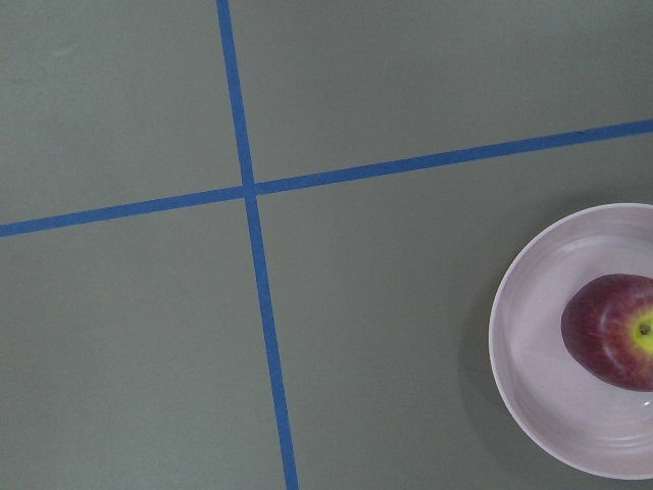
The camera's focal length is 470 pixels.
The camera is separated from pixel 361,411 by 385 mm.
distance from pixel 361,411 to pixel 642,154 is roughly 302 mm
From the look of it, pixel 60,451 is 403 mm from the camera.
The distance between the camera and pixel 302,113 comes out to 393 mm.
From the look of it, pixel 543,423 is 360 mm from the camera.
Measured from the camera, pixel 642,154 is 372 mm away.
